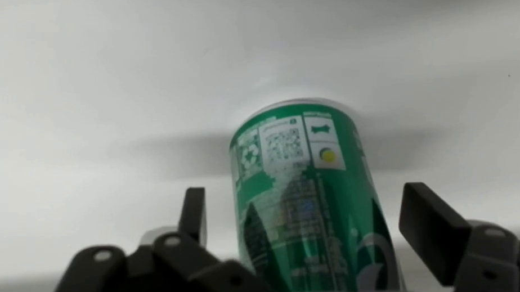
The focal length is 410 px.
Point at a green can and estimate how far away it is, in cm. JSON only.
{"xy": [308, 201], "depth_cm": 14.1}
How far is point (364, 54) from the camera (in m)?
0.153
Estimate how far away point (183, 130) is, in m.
0.180
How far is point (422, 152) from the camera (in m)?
0.205
